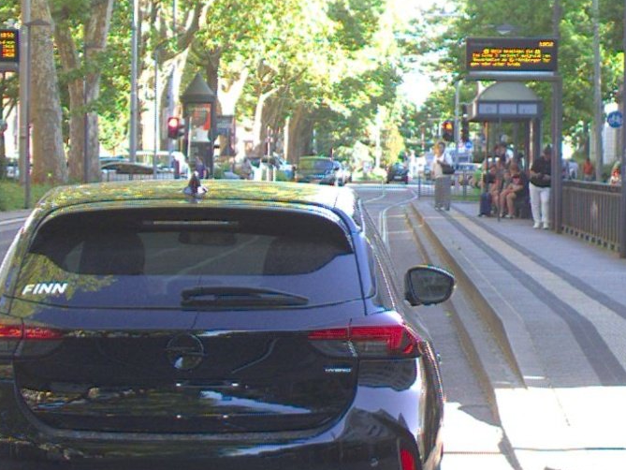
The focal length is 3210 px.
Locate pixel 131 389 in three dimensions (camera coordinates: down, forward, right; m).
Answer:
(0.48, 10.01, -0.57)

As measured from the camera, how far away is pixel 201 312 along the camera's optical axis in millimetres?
10052

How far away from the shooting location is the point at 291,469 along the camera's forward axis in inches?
391

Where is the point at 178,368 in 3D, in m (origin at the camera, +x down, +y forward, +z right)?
(0.41, 9.96, -0.42)

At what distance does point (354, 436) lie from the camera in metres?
10.0

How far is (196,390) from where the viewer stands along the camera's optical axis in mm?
9897

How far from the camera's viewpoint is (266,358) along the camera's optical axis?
9946 mm

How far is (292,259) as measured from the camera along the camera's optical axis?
10.3 meters

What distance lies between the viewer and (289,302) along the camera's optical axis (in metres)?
10.1

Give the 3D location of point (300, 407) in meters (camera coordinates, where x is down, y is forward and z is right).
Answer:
(0.53, 10.01, -0.04)

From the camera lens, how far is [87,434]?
1003cm

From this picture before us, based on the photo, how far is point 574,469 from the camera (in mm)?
15578
